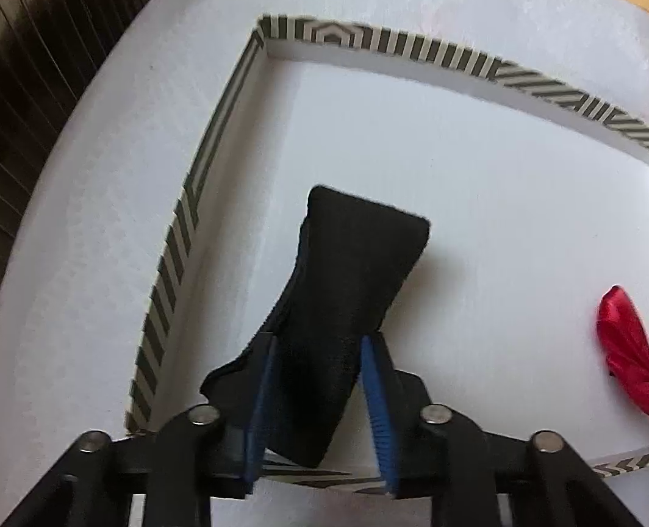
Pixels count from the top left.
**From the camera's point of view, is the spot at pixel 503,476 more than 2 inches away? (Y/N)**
Y

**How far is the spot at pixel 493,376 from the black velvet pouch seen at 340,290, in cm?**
Roughly 9.1 centimeters

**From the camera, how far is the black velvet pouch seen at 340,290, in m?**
Roughly 0.131 meters

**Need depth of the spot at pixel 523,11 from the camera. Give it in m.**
Roughly 0.215 meters

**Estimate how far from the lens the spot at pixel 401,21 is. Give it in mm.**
Roughly 218 millimeters

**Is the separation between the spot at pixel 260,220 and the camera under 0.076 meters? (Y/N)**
N

